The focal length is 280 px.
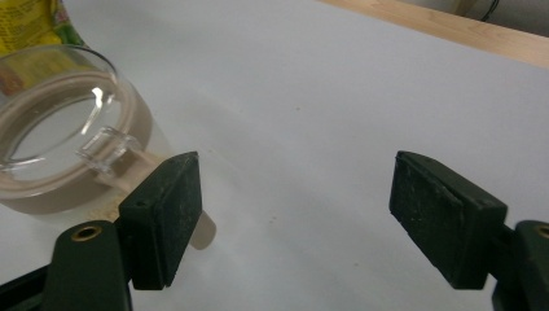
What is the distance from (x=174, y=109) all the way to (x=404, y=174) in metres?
0.229

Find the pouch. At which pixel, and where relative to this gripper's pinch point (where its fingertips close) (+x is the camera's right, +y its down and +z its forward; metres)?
(30,20), offset (-0.207, -0.117, 0.116)

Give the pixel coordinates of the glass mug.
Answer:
[64, 149]

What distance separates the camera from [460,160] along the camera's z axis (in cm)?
20.5

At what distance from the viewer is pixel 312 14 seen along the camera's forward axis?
0.338 m

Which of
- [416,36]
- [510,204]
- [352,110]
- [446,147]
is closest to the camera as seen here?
[510,204]

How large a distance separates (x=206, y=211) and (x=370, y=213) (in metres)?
0.115

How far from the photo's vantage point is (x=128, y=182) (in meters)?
0.113

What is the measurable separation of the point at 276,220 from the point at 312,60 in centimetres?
17.6

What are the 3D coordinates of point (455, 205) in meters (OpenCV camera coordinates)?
(0.046, 0.013, 0.071)

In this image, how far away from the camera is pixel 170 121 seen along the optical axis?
0.260 m

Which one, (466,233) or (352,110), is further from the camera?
(352,110)

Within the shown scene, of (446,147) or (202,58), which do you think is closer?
(446,147)

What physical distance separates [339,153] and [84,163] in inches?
6.54

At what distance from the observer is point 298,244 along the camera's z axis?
183mm

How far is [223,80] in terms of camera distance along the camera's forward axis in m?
0.285

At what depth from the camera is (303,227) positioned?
0.619 ft

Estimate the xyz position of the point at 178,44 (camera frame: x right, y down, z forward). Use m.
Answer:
(-0.113, -0.130, 0.331)

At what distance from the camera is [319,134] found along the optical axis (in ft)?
0.764
